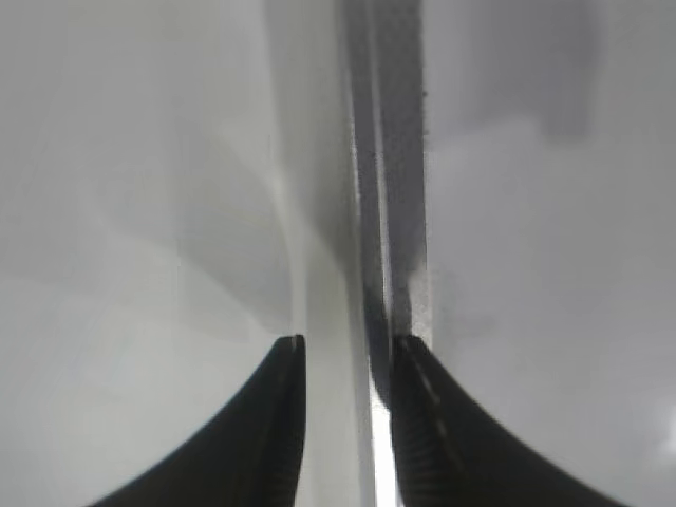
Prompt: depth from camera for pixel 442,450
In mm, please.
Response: It's roughly 74 millimetres from the lens.

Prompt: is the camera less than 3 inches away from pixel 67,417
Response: No

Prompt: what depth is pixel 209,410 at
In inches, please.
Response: 6.2 inches.

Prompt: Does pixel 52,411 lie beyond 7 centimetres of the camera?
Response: Yes

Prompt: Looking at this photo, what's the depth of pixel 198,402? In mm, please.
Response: The depth is 157 millimetres.

